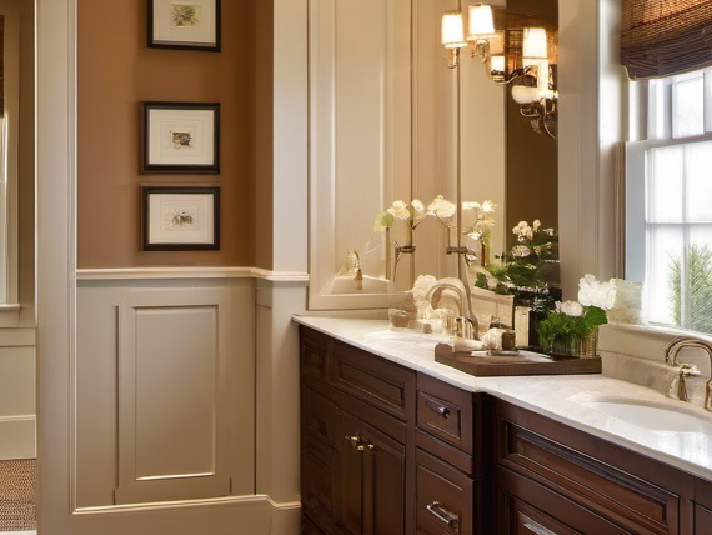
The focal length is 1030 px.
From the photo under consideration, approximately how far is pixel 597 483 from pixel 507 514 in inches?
17.8

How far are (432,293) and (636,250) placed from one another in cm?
83

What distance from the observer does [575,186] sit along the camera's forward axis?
3.30 meters

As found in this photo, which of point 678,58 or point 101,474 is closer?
point 678,58

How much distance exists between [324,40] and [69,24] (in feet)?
3.32

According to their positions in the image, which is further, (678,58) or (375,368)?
(375,368)

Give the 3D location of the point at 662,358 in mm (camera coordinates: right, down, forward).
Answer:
(842, 248, 2938)

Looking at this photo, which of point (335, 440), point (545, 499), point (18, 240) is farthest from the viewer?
point (18, 240)

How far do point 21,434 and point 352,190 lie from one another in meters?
2.52

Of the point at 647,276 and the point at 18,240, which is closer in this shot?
the point at 647,276

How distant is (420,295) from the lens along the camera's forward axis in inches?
154

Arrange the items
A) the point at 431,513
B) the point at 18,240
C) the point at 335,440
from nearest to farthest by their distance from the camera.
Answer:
the point at 431,513 < the point at 335,440 < the point at 18,240

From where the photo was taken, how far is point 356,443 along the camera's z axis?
3.62 metres

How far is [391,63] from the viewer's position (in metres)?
4.22

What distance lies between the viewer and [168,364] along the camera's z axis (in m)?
4.20

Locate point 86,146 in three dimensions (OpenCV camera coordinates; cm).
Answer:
(-107, -48, 402)

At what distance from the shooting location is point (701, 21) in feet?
9.25

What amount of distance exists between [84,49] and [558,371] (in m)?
2.23

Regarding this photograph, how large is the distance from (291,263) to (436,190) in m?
0.68

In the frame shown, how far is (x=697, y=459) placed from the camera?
2029 mm

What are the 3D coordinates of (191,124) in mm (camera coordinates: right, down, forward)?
(-677, -590, 4186)

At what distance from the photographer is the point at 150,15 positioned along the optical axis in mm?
4099

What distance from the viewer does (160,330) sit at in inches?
165
